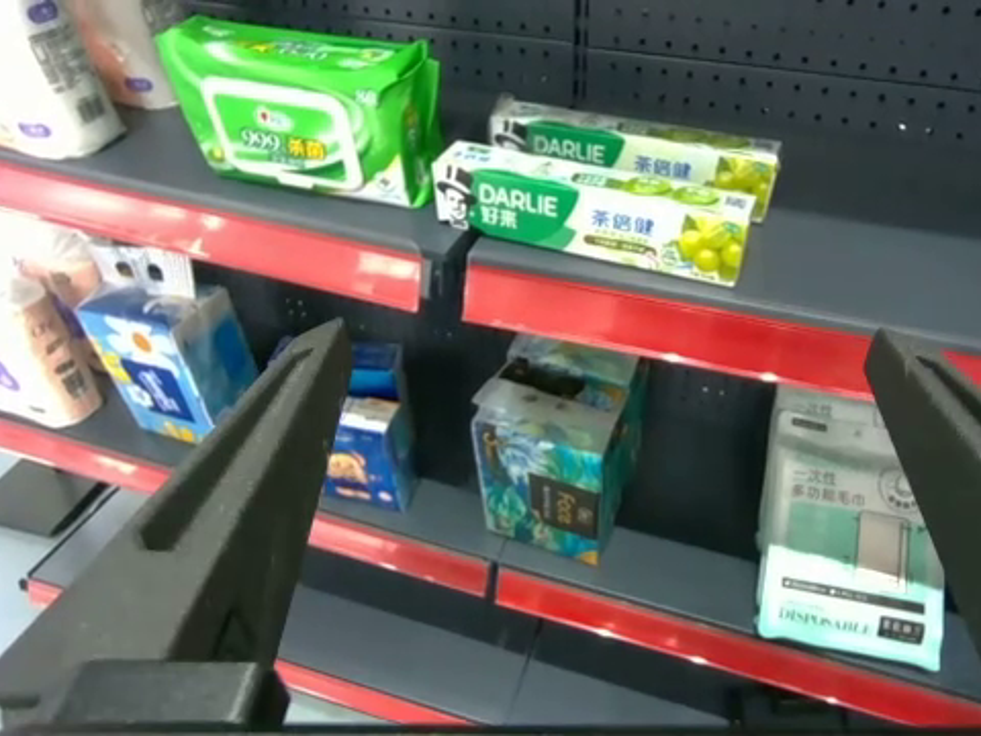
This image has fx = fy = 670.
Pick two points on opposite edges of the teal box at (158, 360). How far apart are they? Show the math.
True size ~ 15.3 cm
Opposite edges: (116, 384), (236, 318)
Apparent size = sqrt((236 - 116)**2 + (384 - 318)**2) = 137 px
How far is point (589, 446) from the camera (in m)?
0.59
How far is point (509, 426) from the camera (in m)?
0.60
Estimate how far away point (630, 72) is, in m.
0.61
